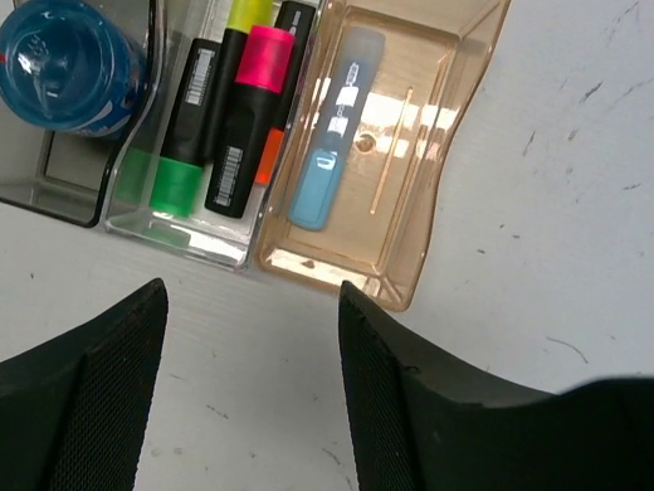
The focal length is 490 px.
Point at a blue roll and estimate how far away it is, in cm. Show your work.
Location: (64, 67)
Edge pixels: (56, 129), (82, 0)
Apparent size = √((82 − 56)² + (129 − 0)²) = 132 px
Real size ≈ 6.3 cm
Depth = focal length × real size / apparent size = 490 × 6.3 / 132 = 23.4 cm
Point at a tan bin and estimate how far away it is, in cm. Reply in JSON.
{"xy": [448, 3], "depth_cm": 25.2}
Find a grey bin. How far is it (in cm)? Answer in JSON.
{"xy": [59, 173], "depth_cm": 31.6}
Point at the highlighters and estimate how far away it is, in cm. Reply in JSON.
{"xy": [235, 135], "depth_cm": 27.2}
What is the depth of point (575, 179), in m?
0.287
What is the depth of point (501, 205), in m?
0.293
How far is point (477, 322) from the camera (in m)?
0.301
